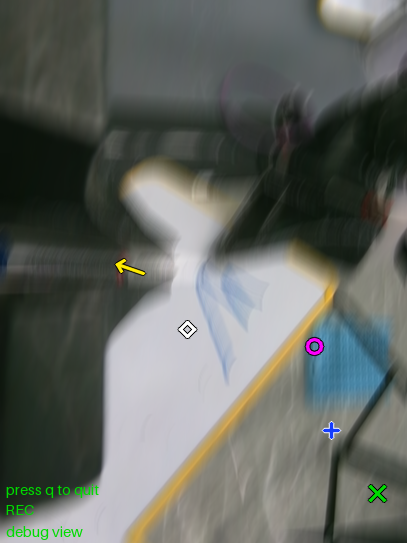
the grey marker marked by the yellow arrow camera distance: 5 in
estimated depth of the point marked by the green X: 23 in
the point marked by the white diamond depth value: 9 in
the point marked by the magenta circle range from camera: 21 in
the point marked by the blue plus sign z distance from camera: 22 in
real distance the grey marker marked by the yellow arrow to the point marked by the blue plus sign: 22 in
